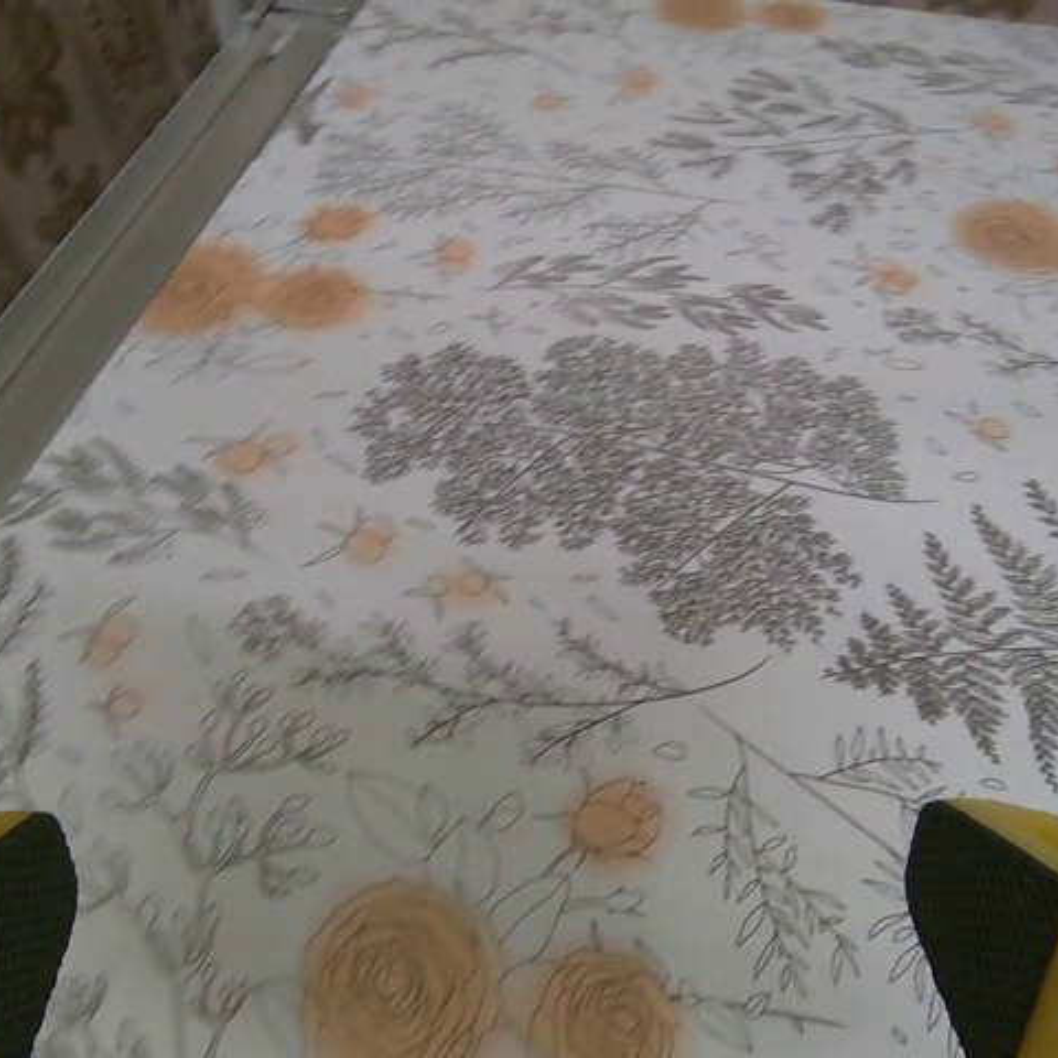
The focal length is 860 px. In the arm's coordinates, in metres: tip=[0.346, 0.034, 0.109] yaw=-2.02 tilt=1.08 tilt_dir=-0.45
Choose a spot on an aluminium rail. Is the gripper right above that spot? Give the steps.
Aluminium rail: pixel (1, 419)
Going straight down, the gripper lands at: (483, 981)
Gap right in the image ≈ -0.151 m
Gap up in the image ≈ 0.161 m
Image right, in the arm's axes = (cos(yaw), sin(yaw)) = (cos(-2.02), sin(-2.02)) = (-0.434, -0.901)
Image up, in the arm's axes = (-sin(yaw), cos(yaw)) = (0.901, -0.434)
Move = gap right × image right + gap up × image up = -0.151 × (-0.434, -0.901) + 0.161 × (0.901, -0.434) = (0.211, 0.066) m
Goal = tip + move = (0.346, 0.034) + (0.211, 0.066) = (0.557, 0.100) m
Distance to move = √(0.211² + 0.066²) = 0.221 m
Lined up (within 0.02 m)? 0.221 ≥ 0.02, so no
